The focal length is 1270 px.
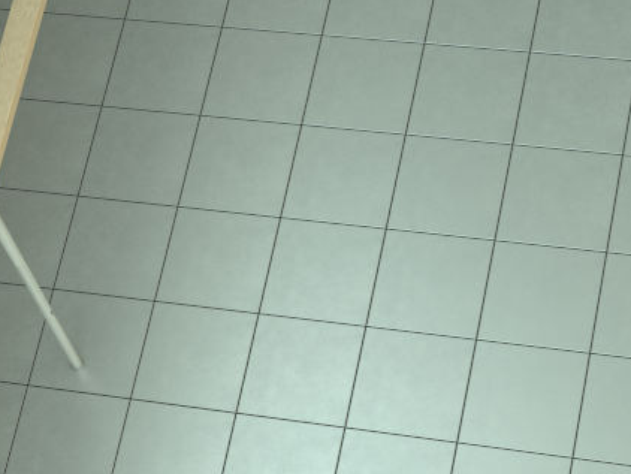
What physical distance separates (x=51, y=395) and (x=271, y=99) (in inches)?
45.8

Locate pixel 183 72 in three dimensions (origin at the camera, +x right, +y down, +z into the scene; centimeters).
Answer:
(-42, -48, 442)

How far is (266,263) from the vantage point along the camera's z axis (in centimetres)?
401

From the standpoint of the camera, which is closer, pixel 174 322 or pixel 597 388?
pixel 597 388

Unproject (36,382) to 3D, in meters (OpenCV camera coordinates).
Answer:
(-0.83, 0.41, 3.87)

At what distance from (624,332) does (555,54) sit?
953 mm

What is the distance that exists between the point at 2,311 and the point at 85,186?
48 centimetres

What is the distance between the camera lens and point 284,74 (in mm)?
4369

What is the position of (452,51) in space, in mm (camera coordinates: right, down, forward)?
(416, -527, 4343)

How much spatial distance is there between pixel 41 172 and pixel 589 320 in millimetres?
1761

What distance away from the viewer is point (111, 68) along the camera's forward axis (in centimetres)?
446

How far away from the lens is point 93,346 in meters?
3.92

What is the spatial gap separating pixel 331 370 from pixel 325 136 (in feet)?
2.57

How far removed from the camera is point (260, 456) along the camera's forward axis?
3665 mm

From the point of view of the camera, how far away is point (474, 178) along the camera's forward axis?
409 centimetres

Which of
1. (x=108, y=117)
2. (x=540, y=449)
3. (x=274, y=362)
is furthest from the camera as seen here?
(x=108, y=117)

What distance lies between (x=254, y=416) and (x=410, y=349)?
0.49 metres

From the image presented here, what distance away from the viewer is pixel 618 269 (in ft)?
12.7

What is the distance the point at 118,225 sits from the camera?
163 inches

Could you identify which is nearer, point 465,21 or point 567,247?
point 567,247

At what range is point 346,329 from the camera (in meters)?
3.86

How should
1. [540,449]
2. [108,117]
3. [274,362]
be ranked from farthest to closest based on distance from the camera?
[108,117] > [274,362] > [540,449]

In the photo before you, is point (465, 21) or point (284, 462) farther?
point (465, 21)
